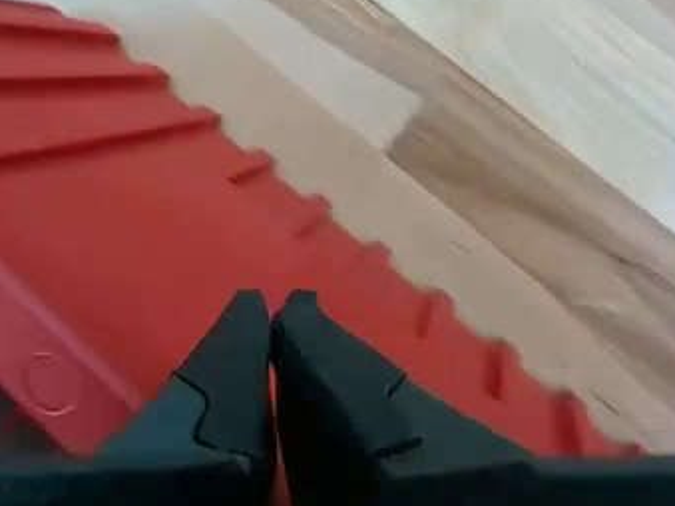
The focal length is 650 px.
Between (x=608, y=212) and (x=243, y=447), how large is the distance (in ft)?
0.79

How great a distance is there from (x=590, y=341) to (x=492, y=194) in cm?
7.1

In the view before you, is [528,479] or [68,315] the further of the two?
[68,315]

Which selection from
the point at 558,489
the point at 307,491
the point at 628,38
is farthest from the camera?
the point at 628,38

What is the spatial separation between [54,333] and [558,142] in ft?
0.74

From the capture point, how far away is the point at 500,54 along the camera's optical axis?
0.26 metres

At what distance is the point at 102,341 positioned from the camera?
9.1cm

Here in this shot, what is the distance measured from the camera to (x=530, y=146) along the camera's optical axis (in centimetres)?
27.0

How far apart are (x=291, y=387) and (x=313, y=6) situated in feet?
0.73

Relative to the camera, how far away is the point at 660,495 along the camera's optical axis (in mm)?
39

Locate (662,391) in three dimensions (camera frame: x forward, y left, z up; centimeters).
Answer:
(28.5, -12.5, -5.4)

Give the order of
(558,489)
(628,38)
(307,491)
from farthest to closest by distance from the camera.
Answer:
1. (628,38)
2. (307,491)
3. (558,489)

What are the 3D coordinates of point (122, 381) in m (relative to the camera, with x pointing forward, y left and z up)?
(0.088, 0.030, -0.018)

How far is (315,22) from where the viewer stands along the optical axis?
0.28m

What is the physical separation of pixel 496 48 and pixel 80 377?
0.22 m

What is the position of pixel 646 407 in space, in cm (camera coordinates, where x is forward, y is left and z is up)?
(28.8, -12.0, -6.1)

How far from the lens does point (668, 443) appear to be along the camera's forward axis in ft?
0.95

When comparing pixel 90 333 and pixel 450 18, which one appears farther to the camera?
pixel 450 18

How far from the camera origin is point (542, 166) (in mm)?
271

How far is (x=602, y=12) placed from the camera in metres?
0.25

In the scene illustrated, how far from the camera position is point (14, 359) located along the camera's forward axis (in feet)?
0.29

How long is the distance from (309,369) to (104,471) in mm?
47

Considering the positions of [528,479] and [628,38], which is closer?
[528,479]
